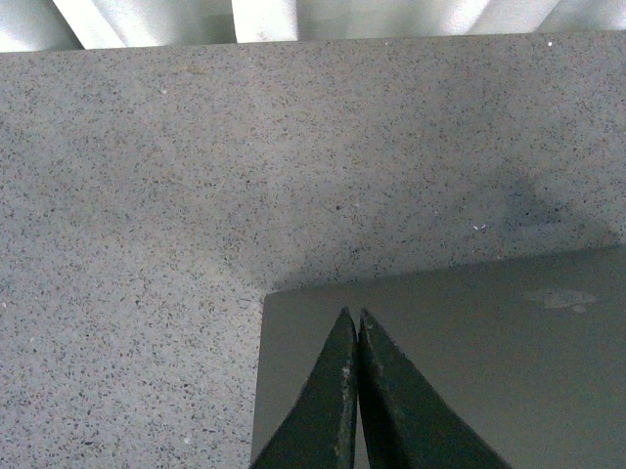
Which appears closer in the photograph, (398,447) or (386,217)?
(398,447)

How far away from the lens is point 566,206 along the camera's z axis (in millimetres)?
327

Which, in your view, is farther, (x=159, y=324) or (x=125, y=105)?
(x=125, y=105)

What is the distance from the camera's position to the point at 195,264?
0.293m

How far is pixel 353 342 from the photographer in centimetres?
8.3

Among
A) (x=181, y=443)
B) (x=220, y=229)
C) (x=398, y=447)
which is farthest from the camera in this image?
(x=220, y=229)

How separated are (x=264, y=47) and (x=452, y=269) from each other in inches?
9.86

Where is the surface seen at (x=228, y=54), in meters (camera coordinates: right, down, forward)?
(-0.074, -0.164, 0.342)

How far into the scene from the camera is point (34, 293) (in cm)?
28.0

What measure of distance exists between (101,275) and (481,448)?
0.291 m

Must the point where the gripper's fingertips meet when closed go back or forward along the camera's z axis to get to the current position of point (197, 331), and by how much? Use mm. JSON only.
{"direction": "forward", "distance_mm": 178}

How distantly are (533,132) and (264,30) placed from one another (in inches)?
9.91

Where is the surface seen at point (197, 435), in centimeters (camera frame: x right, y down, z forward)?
(-7.8, 13.2, 26.2)

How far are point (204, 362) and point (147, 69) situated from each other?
24.9cm

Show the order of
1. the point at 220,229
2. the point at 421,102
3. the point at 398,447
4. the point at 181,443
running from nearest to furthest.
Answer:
the point at 398,447 → the point at 181,443 → the point at 220,229 → the point at 421,102

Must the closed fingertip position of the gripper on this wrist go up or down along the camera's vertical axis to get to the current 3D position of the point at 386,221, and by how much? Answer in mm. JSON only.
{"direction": "up", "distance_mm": 36}

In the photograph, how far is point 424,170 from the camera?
0.326 m

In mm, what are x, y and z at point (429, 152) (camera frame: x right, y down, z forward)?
(99, -74, 330)

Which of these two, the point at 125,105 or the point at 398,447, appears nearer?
the point at 398,447

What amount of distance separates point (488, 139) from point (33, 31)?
0.394 metres

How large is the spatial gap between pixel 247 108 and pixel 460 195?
192 millimetres

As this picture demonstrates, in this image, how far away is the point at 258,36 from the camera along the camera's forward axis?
0.341 m

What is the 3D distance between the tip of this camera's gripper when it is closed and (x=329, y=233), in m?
0.206

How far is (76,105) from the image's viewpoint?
320 mm

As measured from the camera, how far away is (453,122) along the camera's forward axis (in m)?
0.340

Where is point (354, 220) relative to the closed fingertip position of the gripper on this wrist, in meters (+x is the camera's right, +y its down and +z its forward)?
(0.024, -0.037, 0.209)

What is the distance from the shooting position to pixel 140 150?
31.3 cm
